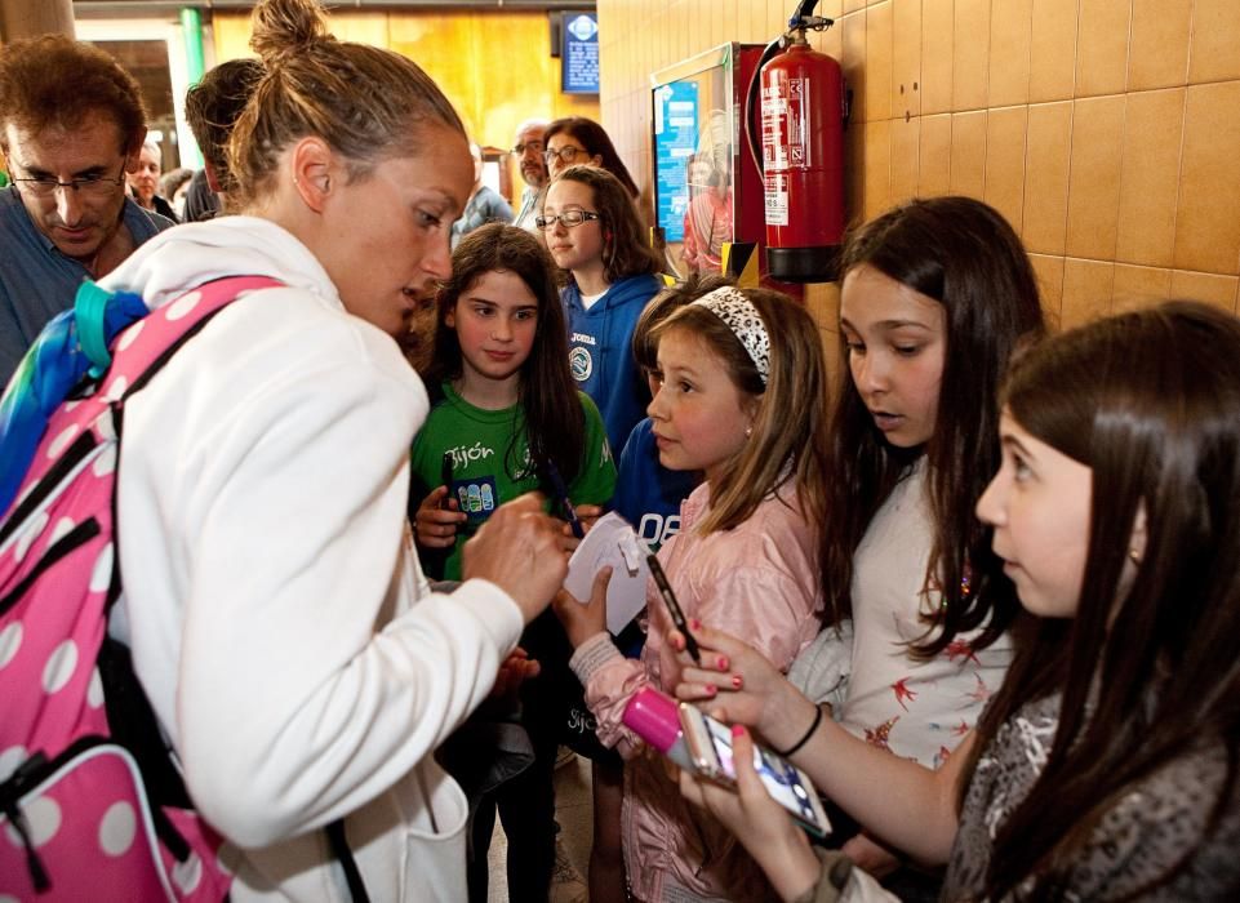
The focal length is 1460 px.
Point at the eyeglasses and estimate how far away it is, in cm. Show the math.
Position in the image: (76, 185)
Edge pixels: (14, 182), (124, 182)
Span in the image = 124 − 14 = 110 px
Actual span ≈ 12.5 cm
Depth = focal length × actual span / span in the image = 1460 × 12.5 / 110 = 165.9 cm
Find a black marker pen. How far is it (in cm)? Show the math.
Position in the image: (674, 606)
Edge pixels: (649, 555), (700, 663)
Span in the image = √((700 − 649)² + (663 − 555)²) = 119 px
Actual span ≈ 10.3 cm
Depth = focal length × actual span / span in the image = 1460 × 10.3 / 119 = 126.4 cm
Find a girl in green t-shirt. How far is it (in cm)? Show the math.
Position in the image: (498, 399)
Edge pixels: (457, 577), (516, 228)
Span in the image = √((516 − 457)² + (577 − 228)²) = 354 px
Actual span ≈ 46.2 cm
Depth = focal length × actual span / span in the image = 1460 × 46.2 / 354 = 190.5 cm
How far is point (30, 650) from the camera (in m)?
1.01
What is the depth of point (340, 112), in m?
1.15
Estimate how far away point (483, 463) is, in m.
1.87
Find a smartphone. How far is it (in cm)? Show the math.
Position in the image: (764, 765)
Edge pixels: (680, 719), (830, 822)
Span in the image = √((830 − 680)² + (822 − 719)²) = 182 px
Actual span ≈ 14.2 cm
Depth = focal length × actual span / span in the image = 1460 × 14.2 / 182 = 113.9 cm
